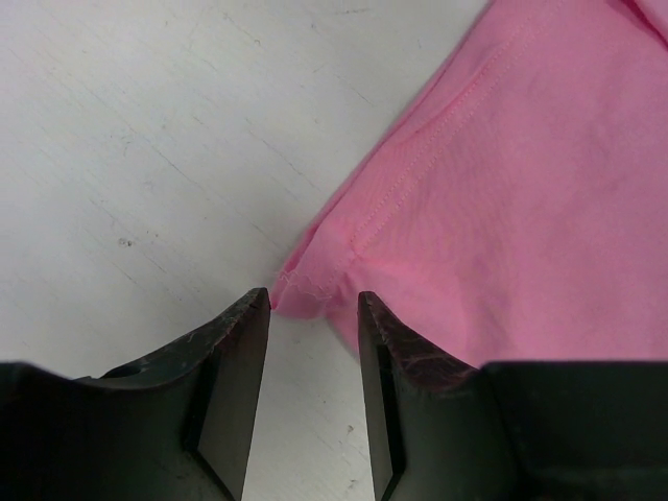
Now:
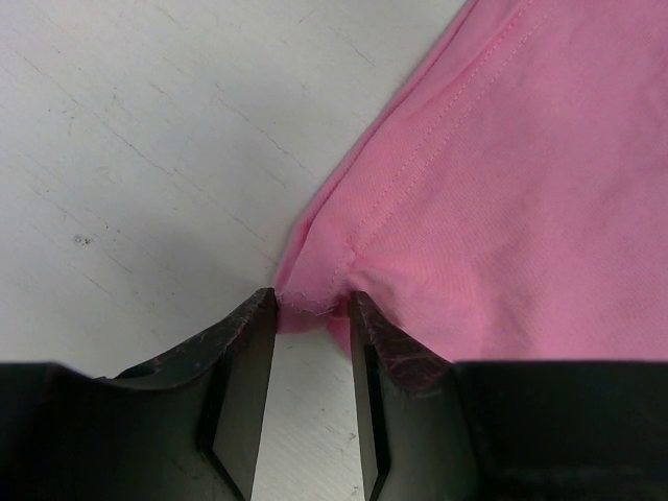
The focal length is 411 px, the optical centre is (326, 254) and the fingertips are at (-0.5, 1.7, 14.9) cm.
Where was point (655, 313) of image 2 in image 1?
[619, 315]
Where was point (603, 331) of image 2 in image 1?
[575, 331]
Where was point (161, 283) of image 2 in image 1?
[188, 281]
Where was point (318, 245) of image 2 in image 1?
[323, 245]
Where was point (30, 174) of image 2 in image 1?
[89, 187]
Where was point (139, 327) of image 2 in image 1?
[166, 320]
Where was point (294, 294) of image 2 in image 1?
[301, 277]
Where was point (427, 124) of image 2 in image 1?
[415, 150]
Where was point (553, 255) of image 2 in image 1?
[525, 261]
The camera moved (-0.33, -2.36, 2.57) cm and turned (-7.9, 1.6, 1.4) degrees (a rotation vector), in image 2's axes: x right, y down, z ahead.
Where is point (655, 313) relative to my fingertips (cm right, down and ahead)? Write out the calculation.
Match in image 1: (619, 315)
Lens distortion: small
With the camera's turn undone = (619, 315) rotated by (7.9, -1.6, -1.4) degrees = (600, 250)
Shift in y = 250 - 313 = -63 px
Pixels from centre = 250 - 254 = -4 px
Depth = (focal length * move down - pixels from centre * move ahead) / shift = (411 * (-2.36) - (-4) * 2.57) / (-63) = (-969.96 - (-10.28)) / (-63) = -959.68 / (-63) = 15.2 cm
Right of the camera ≈ 12.4 cm
Down from the camera ≈ 2.2 cm
From the fingertips = (right, down, depth) - fingertips = (12.4, 2.2, 15.2) - (-0.5, 1.7, 14.9) = (12.9, 0.5, 0.3) cm
Between the fingers? no
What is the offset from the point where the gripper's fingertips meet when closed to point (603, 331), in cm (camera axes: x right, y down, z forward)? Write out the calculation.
Match in image 1: (575, 331)
Lens distortion: small
With the camera's turn undone = (575, 331) rotated by (7.9, -1.6, -1.4) degrees = (557, 267)
Shift in y = 267 - 331 = -64 px
Pixels from centre = 267 - 254 = 13 px
Depth = (focal length * move down - pixels from centre * move ahead) / shift = (411 * (-2.36) - 13 * 2.57) / (-64) = (-969.96 - 33.41) / (-64) = -1003.37 / (-64) = 15.7 cm
Right of the camera ≈ 10.8 cm
Down from the camera ≈ 3.0 cm
From the fingertips = (right, down, depth) - fingertips = (10.8, 3.0, 15.7) - (-0.5, 1.7, 14.9) = (11.3, 1.3, 0.8) cm
Between the fingers? no
